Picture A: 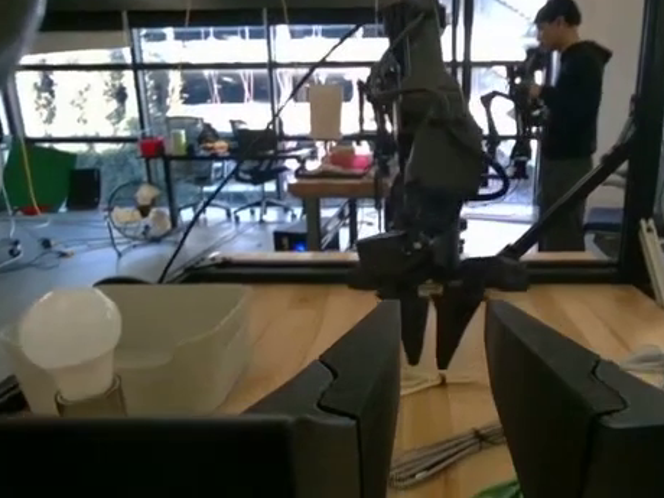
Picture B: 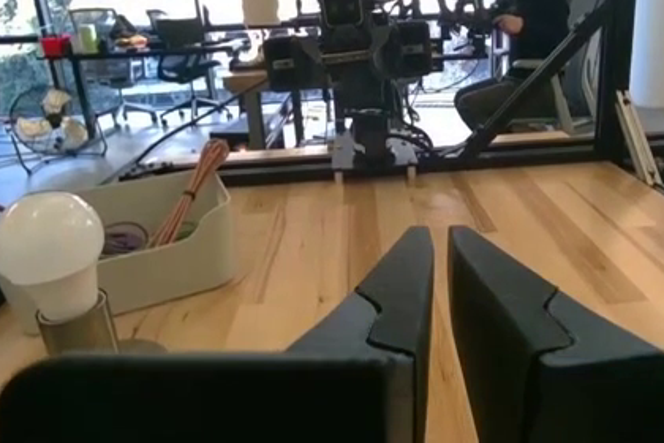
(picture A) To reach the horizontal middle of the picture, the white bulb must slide right.
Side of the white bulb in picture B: left.
